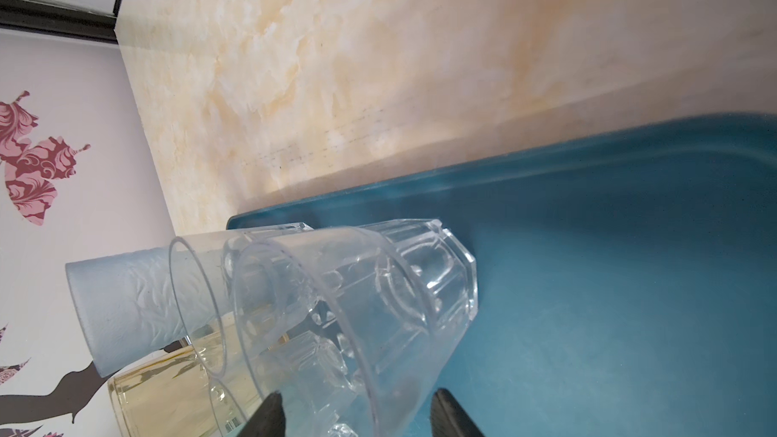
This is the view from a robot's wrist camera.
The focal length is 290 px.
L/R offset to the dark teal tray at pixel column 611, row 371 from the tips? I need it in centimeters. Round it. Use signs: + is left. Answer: -10
